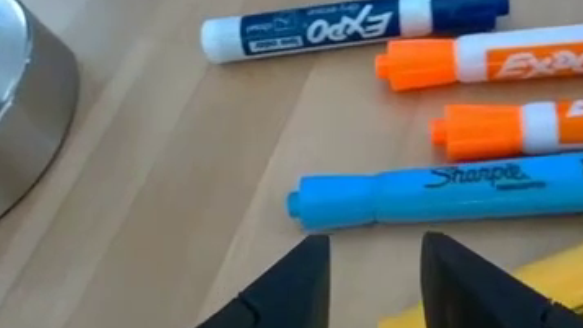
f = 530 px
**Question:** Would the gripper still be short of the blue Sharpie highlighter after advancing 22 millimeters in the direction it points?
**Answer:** Yep

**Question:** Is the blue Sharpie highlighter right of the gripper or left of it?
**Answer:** Right

